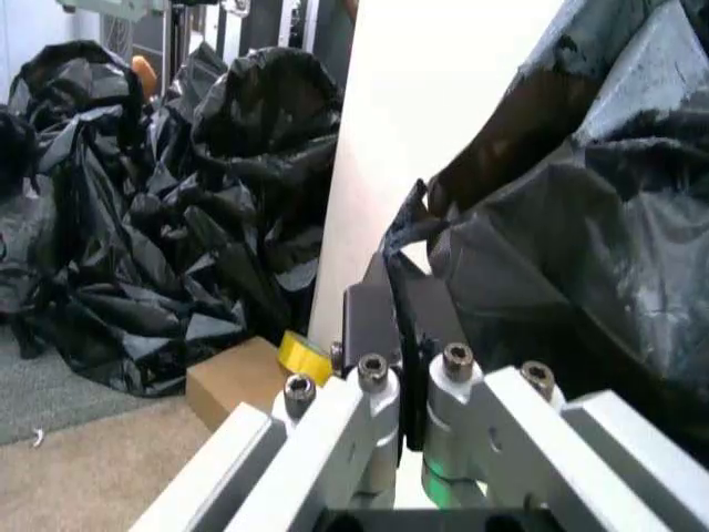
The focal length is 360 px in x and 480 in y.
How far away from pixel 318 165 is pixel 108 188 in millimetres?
432

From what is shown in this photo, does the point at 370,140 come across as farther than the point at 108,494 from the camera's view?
Yes

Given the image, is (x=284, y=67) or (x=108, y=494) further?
(x=284, y=67)

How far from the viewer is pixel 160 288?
718mm

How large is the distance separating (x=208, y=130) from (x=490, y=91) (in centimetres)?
49.1

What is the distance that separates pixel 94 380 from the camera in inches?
25.21

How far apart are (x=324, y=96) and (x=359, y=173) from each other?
0.560ft

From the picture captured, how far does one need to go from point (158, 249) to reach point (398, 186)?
1.613 ft

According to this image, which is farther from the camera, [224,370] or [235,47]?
[235,47]

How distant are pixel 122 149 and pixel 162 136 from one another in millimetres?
97

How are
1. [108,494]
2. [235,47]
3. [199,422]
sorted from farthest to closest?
[235,47], [199,422], [108,494]

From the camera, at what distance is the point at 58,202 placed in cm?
70.2

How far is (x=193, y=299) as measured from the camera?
714mm

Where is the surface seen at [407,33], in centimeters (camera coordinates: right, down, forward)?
(9.2, -29.0, 59.6)

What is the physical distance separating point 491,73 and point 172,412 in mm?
652

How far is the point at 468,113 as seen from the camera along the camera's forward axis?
51.4 centimetres

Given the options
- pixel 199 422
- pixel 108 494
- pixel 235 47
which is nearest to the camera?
pixel 108 494

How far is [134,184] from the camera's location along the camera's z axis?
0.777 m

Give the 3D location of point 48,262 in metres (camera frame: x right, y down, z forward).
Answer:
(-0.573, -0.007, 0.672)

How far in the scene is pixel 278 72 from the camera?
72.2 centimetres

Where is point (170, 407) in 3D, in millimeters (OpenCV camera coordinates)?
(-324, 187, 637)

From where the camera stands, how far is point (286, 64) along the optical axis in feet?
2.402

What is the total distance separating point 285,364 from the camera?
2.264 feet
